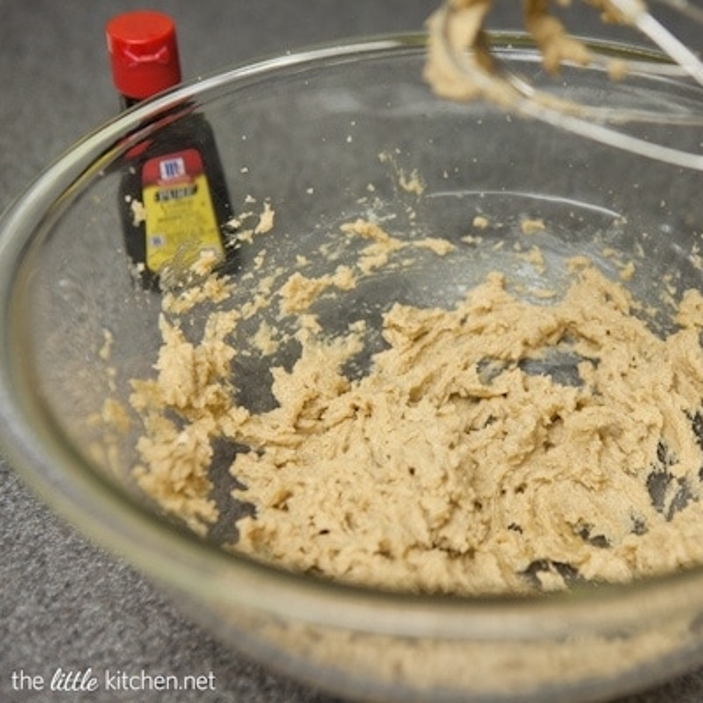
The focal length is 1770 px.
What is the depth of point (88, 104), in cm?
87.8
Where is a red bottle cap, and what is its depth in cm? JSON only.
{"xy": [143, 53], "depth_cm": 68.9}
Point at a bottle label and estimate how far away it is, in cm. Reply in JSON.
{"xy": [180, 213], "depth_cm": 69.5}
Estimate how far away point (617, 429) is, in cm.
69.2
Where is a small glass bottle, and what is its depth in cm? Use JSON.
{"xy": [166, 162], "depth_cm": 68.1}
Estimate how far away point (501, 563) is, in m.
0.64
